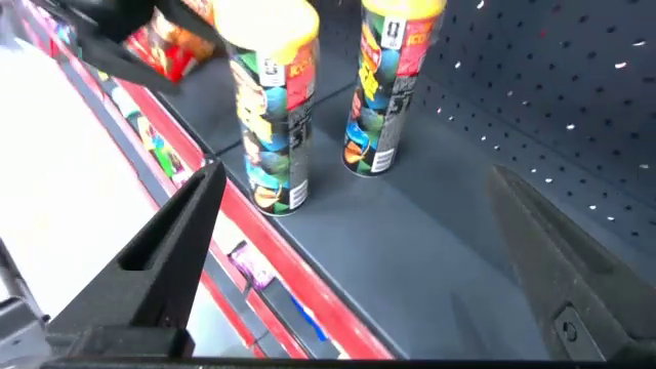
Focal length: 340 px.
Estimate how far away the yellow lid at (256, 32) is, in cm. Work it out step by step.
Real size ≈ 6.1 cm
Endpoints: (219, 32), (317, 32)
Size in pixels = 317 − 219 = 98 px
Depth = focal length × real size ÷ size in pixels = 340 × 6.1 ÷ 98 = 21.2 cm
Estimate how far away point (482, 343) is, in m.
0.307
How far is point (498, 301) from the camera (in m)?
0.334
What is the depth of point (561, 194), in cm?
42.4
